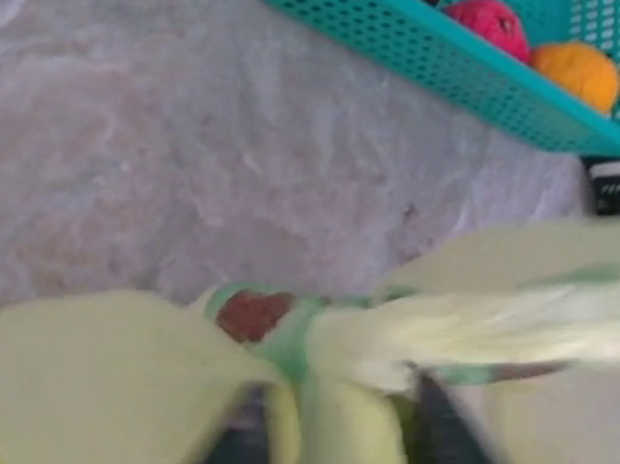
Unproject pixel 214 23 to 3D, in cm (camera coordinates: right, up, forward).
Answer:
(-5.5, 12.0, 41.5)

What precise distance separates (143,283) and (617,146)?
306 mm

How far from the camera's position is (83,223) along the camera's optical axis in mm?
360

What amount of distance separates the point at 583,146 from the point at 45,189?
0.368m

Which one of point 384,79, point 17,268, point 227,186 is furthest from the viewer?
point 384,79

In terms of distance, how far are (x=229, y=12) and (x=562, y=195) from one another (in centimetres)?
31.4

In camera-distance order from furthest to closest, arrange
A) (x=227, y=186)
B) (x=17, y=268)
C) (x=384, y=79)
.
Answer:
(x=384, y=79) → (x=227, y=186) → (x=17, y=268)

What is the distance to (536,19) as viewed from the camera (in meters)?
0.590

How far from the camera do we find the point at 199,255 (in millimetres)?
394

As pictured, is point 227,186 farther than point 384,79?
No

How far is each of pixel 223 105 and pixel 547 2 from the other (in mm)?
339

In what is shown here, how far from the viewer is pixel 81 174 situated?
1.187 ft

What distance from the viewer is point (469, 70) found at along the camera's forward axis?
0.435m

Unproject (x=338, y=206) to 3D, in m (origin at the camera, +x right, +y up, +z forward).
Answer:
(0.017, 0.016, 0.451)

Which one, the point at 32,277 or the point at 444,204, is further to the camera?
the point at 444,204

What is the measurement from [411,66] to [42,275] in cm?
25.7

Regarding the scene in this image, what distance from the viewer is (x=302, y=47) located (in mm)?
449

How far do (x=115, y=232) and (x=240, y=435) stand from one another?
297mm

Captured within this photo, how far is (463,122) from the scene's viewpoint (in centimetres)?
52.6

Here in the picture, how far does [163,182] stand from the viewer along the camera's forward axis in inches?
15.23

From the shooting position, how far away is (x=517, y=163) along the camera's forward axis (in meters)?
0.556

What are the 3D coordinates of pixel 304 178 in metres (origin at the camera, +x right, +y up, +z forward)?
(-0.003, 0.032, 0.439)
